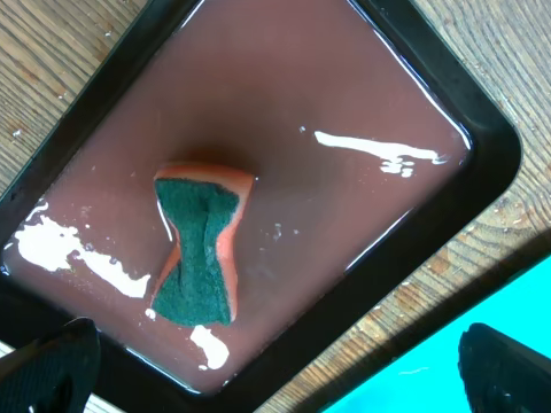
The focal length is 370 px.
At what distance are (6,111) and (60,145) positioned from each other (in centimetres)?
5.1

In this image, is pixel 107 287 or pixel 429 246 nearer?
pixel 429 246

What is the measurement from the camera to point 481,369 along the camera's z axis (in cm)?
8.5

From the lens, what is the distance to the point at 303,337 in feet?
0.788

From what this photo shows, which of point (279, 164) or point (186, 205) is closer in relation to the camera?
point (186, 205)

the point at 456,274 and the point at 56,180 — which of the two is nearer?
the point at 56,180

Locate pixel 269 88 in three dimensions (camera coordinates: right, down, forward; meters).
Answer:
(-0.003, -0.065, 0.206)

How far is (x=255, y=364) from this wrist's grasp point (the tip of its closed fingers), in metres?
0.184

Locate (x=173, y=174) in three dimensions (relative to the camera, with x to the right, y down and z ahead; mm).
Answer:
(-54, -17, 199)

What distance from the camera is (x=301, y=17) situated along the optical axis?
19.5cm

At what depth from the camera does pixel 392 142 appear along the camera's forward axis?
0.218 metres

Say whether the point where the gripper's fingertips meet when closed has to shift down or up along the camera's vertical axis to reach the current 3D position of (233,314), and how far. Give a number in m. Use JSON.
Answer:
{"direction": "down", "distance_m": 0.032}

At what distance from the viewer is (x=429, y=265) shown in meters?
0.252

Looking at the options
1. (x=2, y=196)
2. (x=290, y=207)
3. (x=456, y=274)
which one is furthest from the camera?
(x=456, y=274)

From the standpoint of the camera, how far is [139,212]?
22.4cm

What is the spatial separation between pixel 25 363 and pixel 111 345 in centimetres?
20.3

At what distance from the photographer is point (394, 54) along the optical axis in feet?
0.662

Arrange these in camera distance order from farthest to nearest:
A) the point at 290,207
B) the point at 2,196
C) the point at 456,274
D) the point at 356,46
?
the point at 456,274 → the point at 290,207 → the point at 356,46 → the point at 2,196

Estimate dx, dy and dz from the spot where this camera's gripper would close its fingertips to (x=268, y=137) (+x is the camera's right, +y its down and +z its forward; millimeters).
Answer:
(-5, -74, 119)

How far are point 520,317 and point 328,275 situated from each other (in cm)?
14.9

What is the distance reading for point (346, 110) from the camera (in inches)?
8.32

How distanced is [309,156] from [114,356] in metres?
0.183

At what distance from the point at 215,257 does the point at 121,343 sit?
0.348 feet

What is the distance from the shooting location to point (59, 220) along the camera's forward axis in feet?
0.727

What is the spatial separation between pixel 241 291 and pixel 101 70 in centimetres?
15.2

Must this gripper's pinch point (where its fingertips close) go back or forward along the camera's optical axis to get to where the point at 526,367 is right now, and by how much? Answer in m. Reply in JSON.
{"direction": "back", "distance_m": 0.025}

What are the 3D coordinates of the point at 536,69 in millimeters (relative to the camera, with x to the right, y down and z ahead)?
(152, -80, 213)
